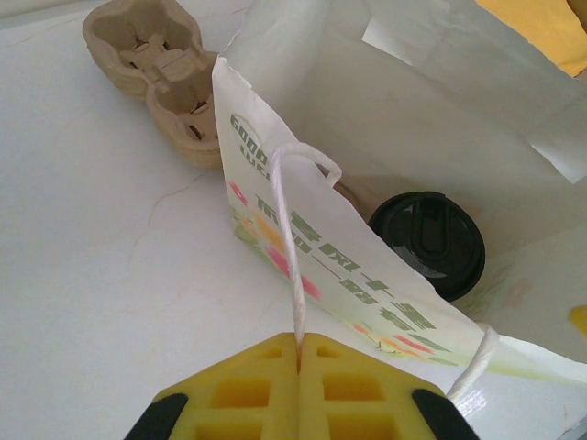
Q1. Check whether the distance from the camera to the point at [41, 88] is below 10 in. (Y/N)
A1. N

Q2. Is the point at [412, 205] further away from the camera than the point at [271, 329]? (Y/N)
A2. N

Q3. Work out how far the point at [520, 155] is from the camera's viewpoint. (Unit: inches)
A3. 8.8 in

